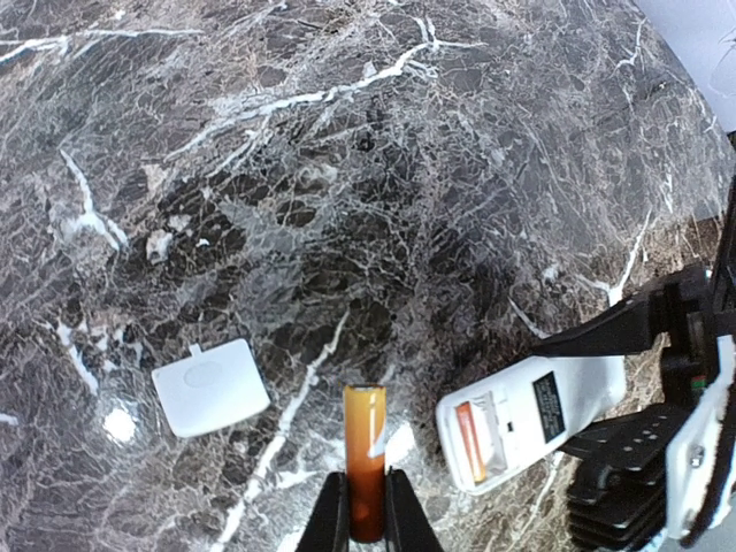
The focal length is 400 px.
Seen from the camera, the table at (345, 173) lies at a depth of 0.203 m.
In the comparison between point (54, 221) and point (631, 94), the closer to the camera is point (54, 221).
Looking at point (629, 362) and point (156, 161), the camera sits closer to point (156, 161).
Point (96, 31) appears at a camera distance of 0.175 m.
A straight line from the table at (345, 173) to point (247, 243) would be 0.063 m long.
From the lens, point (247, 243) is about 0.185 m away.
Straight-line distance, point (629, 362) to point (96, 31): 0.430 m.
